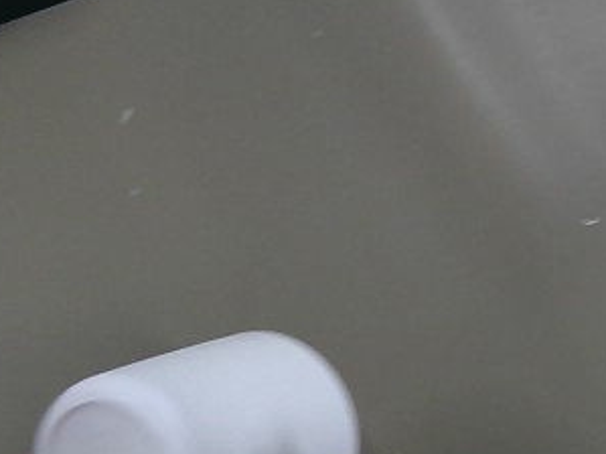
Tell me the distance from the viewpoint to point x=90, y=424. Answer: Approx. 270 mm
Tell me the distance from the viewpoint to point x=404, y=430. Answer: Approx. 410 mm
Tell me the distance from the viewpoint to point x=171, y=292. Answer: Approx. 452 mm
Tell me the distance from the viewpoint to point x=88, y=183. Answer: Approx. 481 mm
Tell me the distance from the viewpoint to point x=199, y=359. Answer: Approx. 309 mm
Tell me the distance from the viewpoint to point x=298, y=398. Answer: Approx. 316 mm
